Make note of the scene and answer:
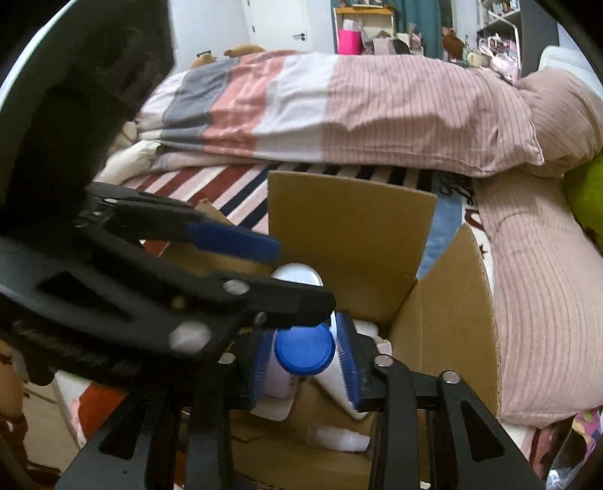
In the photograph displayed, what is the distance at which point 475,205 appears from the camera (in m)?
0.353

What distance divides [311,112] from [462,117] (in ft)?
0.952

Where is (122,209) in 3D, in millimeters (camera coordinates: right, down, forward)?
(-84, -22, 85)

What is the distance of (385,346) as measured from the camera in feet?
0.655

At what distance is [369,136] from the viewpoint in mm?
371

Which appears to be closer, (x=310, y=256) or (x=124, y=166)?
(x=310, y=256)

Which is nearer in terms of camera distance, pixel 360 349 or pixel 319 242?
pixel 360 349

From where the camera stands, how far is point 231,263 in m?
0.170

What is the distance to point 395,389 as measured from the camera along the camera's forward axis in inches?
2.36

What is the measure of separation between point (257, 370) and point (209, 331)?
0.036m

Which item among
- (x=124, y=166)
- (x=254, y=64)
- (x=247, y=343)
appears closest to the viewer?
(x=247, y=343)

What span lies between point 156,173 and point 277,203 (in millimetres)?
626

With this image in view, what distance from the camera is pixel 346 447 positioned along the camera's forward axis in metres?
0.156

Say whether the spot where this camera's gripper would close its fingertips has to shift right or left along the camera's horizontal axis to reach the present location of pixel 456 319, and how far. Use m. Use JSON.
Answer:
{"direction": "right", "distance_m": 0.085}

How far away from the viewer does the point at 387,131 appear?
35.0 cm

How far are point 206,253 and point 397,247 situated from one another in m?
0.139

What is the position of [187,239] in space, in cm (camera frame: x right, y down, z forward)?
(-6.3, -1.0, 11.8)

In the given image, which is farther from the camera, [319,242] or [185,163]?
[185,163]

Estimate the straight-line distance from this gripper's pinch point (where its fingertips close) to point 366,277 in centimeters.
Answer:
8.5

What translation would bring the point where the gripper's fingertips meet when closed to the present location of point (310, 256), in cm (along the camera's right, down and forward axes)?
(0.7, -3.7, 6.6)

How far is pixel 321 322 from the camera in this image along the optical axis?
8.9cm

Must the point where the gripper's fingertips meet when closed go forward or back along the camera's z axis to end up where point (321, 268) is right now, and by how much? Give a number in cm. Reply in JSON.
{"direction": "forward", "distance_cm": 7.2}

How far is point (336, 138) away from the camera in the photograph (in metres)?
0.399

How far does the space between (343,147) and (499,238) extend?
1.065 feet

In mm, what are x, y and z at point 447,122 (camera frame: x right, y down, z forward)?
(244, -224, 282)

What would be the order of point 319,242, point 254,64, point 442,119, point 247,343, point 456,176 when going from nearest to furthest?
1. point 247,343
2. point 319,242
3. point 442,119
4. point 456,176
5. point 254,64

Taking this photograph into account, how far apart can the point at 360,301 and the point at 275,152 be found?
1.271 ft
